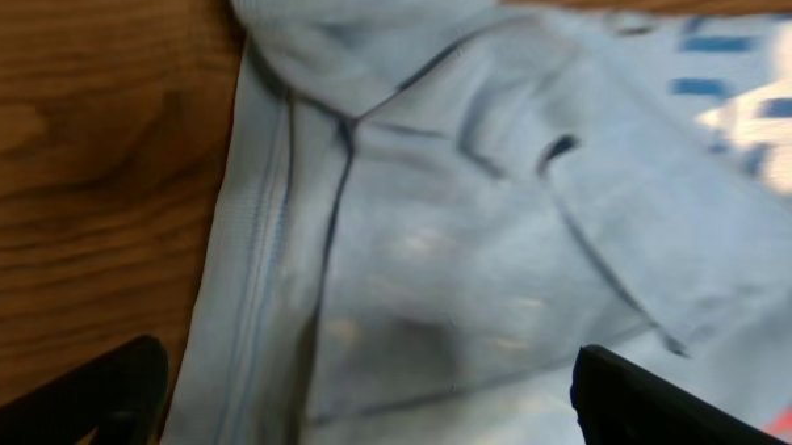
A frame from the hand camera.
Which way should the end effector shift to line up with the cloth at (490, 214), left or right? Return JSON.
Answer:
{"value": "right"}
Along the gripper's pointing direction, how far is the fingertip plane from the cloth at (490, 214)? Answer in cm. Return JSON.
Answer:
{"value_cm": 5.8}
